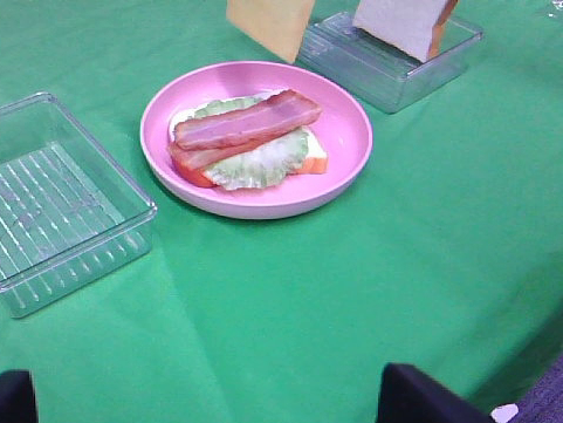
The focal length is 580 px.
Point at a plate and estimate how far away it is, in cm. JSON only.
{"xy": [341, 128], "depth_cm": 55.2}
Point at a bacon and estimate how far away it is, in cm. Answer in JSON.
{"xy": [286, 110], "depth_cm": 53.1}
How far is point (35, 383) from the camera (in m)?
0.395
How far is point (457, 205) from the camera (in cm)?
50.4
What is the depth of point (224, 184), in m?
0.496
